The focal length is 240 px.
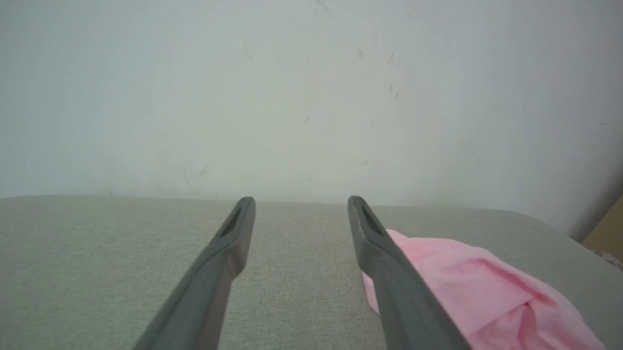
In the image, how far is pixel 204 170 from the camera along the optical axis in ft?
1.667

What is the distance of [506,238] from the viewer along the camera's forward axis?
16.10 inches

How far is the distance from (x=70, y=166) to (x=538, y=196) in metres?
1.196

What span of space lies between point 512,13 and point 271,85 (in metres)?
0.497

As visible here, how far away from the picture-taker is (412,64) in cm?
47.1

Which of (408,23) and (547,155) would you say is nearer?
(408,23)

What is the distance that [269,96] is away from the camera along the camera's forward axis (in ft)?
1.507

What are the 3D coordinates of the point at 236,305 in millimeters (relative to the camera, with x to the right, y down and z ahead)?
(-68, 127, 221)

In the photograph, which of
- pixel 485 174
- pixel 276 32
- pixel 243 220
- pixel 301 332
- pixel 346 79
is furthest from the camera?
pixel 485 174

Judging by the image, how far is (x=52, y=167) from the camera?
45.6 centimetres

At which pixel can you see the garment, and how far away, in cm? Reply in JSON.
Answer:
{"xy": [486, 286], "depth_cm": 22.2}

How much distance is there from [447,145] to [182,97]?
0.581 meters

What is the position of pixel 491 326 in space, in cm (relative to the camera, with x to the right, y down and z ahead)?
(16.1, 14.1, 20.5)

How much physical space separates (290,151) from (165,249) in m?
0.302

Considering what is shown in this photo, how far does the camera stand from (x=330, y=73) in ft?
1.496

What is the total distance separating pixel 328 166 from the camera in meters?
0.548

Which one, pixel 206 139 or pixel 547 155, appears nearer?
pixel 206 139

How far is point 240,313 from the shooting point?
214mm
